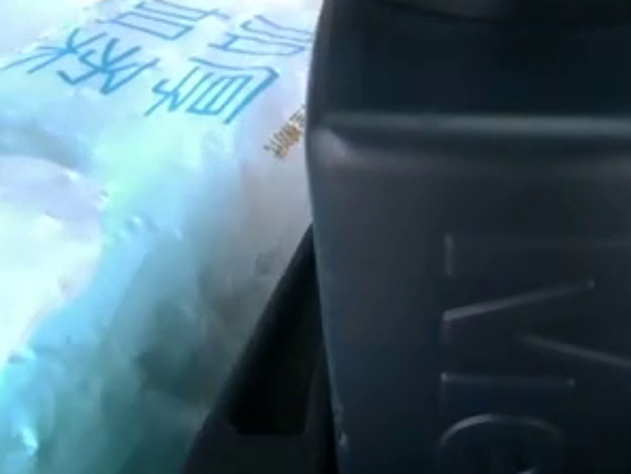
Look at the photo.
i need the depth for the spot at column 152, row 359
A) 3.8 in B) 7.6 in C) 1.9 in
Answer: A) 3.8 in
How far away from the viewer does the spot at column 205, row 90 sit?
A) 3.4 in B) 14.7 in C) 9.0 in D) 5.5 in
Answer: D) 5.5 in
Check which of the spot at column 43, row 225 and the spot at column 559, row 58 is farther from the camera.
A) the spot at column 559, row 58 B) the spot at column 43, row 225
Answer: B) the spot at column 43, row 225
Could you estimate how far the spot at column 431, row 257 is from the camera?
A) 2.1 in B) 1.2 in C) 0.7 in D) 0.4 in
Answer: A) 2.1 in
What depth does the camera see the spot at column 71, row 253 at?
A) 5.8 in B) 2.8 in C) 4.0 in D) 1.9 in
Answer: C) 4.0 in
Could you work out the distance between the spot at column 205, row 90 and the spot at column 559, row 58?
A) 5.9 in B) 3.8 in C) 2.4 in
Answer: B) 3.8 in
